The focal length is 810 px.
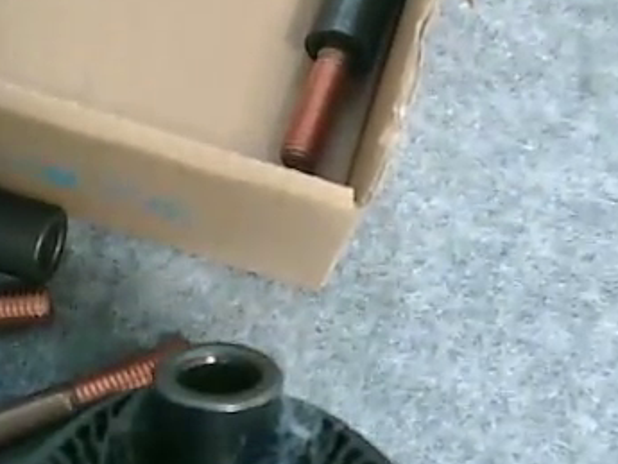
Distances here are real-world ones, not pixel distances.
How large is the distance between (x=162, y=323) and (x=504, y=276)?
83 mm

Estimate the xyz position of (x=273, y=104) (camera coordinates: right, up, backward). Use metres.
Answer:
(-0.009, 0.033, -0.208)

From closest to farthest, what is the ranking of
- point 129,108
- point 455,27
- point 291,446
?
point 291,446 → point 129,108 → point 455,27

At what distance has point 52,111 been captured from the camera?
5.75 inches

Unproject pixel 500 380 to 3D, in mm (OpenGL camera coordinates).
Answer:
(44, -35, -190)

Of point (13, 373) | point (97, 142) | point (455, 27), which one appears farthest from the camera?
point (455, 27)

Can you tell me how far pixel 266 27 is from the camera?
0.217 m

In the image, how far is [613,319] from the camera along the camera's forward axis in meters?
0.198

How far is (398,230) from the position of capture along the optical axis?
201mm

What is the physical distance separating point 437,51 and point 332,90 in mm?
37

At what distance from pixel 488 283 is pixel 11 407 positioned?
0.372 ft

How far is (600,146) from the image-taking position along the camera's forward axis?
21.5 centimetres

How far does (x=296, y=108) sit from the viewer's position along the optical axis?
203 millimetres

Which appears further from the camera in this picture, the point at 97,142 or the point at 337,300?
the point at 337,300

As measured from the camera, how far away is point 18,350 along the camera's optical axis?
0.593 feet

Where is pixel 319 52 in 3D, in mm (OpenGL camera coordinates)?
(3, 45, -206)

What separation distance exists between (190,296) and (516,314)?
7.8 cm

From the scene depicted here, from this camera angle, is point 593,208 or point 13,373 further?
point 593,208

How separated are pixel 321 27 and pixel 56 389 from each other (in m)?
0.107

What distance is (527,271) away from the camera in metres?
0.200

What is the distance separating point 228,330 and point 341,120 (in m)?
0.062

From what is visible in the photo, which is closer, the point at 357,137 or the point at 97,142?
the point at 97,142

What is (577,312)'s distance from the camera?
19.8 centimetres
